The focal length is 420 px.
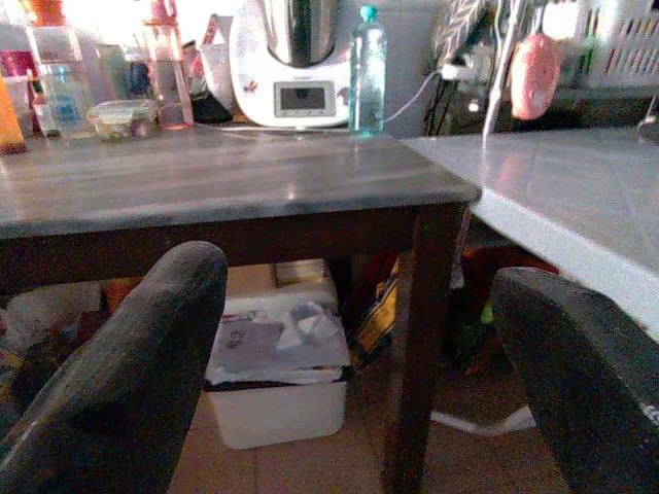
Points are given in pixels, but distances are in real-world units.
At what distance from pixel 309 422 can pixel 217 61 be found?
2.889 ft

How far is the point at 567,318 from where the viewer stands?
0.076 meters

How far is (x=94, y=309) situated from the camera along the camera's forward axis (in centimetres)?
112.0

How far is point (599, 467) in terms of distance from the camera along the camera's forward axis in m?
0.066

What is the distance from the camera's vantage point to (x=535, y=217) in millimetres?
446

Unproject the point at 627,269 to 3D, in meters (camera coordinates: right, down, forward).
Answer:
(0.243, 0.018, 0.342)

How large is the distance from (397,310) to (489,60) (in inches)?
22.67

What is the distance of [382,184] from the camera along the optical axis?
1.766 feet

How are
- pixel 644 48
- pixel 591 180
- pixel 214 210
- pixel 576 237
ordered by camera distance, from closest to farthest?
pixel 576 237 < pixel 214 210 < pixel 591 180 < pixel 644 48

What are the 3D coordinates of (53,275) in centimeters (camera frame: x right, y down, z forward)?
(-32.5, 3.3, 47.8)

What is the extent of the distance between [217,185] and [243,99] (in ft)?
1.212

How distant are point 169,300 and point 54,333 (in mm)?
1220

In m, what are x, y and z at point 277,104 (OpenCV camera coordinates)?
(-0.113, -0.287, 0.835)

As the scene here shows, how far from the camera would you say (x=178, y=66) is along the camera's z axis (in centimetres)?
87.4

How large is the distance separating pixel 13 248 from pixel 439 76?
3.073ft

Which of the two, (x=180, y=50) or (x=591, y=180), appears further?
(x=180, y=50)

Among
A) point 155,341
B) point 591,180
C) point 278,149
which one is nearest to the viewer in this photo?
point 155,341

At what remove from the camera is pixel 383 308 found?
1.002m

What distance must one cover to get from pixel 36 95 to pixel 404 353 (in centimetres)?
85.8

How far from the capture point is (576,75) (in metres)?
0.883

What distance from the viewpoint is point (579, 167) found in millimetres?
618

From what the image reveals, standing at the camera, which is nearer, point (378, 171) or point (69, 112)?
point (378, 171)

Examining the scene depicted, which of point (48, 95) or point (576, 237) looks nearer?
point (576, 237)
